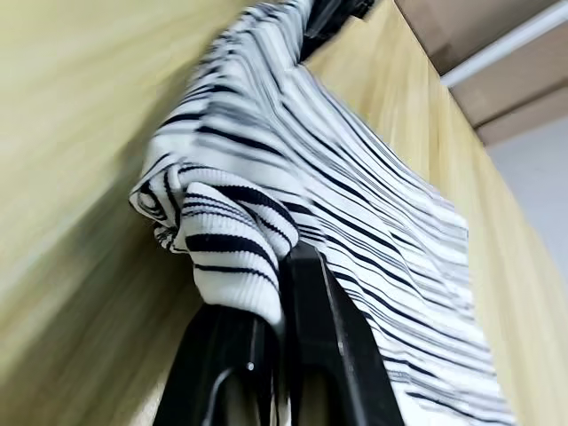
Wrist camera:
> Guess how far the spot at (39, 306) is from the lens. I need it in centimetres.
7.6 cm
> Along the viewing direction, how far away is the spot at (454, 386), in centimetres?
16.4 cm
> Tell which is farther away: the spot at (232, 245) or the spot at (254, 152).
The spot at (254, 152)
> From the spot at (254, 152), how far is the spot at (39, 306), in centimetres?
8.6 cm
